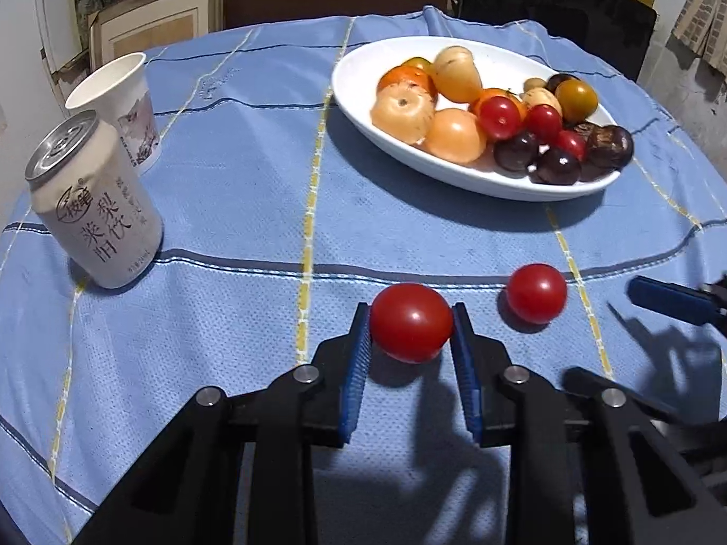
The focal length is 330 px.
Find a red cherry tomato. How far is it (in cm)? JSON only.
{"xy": [411, 323], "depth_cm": 10.5}
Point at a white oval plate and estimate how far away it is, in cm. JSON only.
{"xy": [499, 59], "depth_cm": 33.0}
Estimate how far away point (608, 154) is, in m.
0.194
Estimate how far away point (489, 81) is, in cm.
32.1
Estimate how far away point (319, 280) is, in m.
0.160
